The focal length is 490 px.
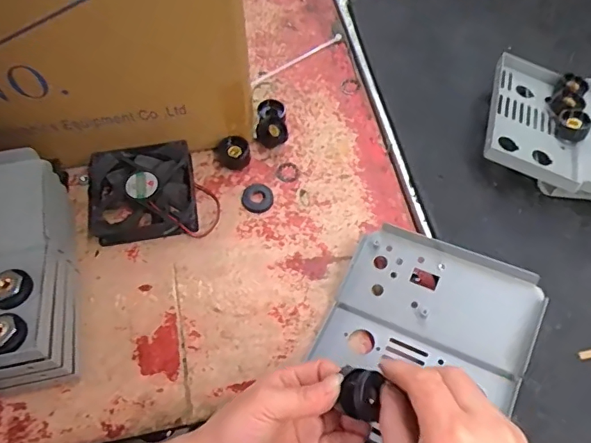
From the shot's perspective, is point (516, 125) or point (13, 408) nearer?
point (13, 408)

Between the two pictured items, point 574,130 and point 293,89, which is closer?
point 574,130

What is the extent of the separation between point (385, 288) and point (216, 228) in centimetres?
17.0

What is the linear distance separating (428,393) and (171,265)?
0.276m

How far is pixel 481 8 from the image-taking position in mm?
625

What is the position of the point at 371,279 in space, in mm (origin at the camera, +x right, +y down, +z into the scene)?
(67, 51, 435)

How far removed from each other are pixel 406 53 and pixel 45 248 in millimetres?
433

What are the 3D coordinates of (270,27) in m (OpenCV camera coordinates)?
(-0.031, -0.239, 0.611)

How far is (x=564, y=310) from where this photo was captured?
41.1 centimetres

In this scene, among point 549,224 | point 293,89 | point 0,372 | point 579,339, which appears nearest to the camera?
point 0,372

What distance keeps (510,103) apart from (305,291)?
293mm

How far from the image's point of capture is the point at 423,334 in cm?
41.1

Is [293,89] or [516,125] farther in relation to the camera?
[293,89]

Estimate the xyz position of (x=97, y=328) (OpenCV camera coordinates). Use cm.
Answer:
(-17.4, 9.4, 44.0)

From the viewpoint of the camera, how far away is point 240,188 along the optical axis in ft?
1.646

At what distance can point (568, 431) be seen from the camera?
0.366 metres

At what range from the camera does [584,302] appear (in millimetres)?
412

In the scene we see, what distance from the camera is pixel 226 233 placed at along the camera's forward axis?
0.478 metres

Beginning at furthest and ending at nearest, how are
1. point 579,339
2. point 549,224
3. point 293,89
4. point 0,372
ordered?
point 293,89, point 549,224, point 579,339, point 0,372

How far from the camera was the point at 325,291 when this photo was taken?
0.445m

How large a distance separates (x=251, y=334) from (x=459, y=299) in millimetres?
180

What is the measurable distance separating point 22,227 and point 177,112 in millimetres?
163

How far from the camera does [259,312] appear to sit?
0.439 meters
